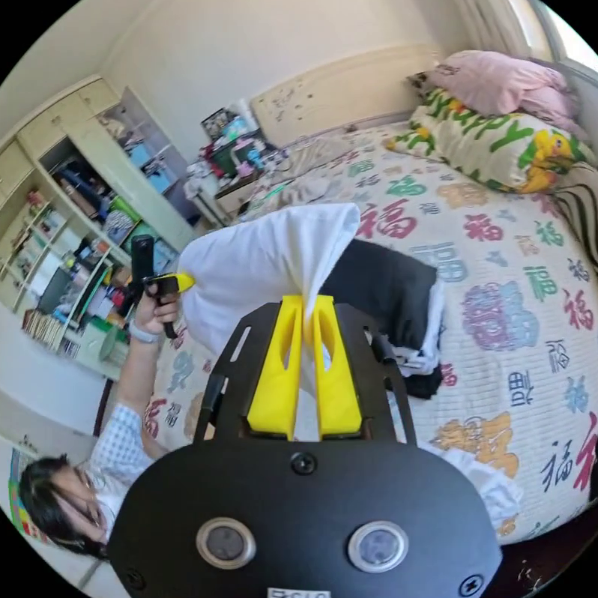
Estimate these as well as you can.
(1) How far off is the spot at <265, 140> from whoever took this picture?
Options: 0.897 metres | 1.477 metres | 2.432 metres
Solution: 1.477 metres
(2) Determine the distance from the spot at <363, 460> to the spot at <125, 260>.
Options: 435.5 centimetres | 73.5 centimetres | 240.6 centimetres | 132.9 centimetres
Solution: 240.6 centimetres
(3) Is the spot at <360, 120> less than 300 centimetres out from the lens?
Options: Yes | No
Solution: Yes
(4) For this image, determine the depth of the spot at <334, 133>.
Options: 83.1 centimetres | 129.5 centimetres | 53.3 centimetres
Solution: 129.5 centimetres
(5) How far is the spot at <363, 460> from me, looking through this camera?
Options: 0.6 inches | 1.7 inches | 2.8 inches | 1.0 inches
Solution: 1.7 inches
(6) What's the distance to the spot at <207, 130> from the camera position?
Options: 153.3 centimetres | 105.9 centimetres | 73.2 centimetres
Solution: 153.3 centimetres
